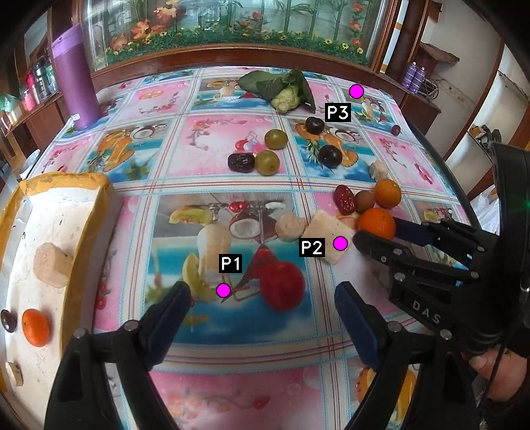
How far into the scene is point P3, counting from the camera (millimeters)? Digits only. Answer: 343
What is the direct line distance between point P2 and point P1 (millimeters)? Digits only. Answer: 88
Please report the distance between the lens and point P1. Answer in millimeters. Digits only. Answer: 137
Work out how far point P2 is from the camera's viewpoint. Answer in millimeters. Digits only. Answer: 135
